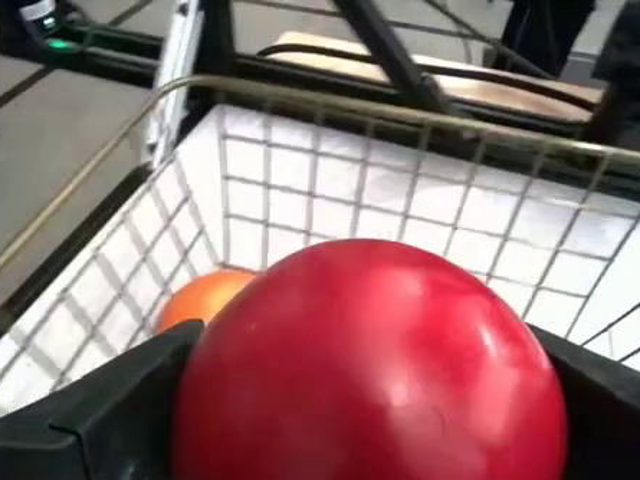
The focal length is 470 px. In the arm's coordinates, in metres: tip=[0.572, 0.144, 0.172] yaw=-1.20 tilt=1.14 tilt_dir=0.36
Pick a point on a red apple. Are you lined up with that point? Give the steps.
Red apple: pixel (373, 377)
Where the gripper would land if lowered vertically: (352, 342)
Error right in the picture ≈ -0.003 m
Error up in the picture ≈ -0.029 m
Picture right, in the arm's axes = (cos(yaw), sin(yaw)) = (cos(-1.20), sin(-1.20)) = (0.362, -0.932)
Picture up, in the arm's axes = (-sin(yaw), cos(yaw)) = (0.932, 0.362)
Move = error right × picture right + error up × picture up = -0.003 × (0.362, -0.932) + (-0.029) × (0.932, 0.362) = (-0.028, -0.008) m
New position = tip + move = (0.572, 0.144) + (-0.028, -0.008) = (0.544, 0.136) m
Distance to move = √((-0.028)² + (-0.008)²) = 0.029 m
Lined up (within 0.02 m)? 0.029 ≥ 0.02, so no
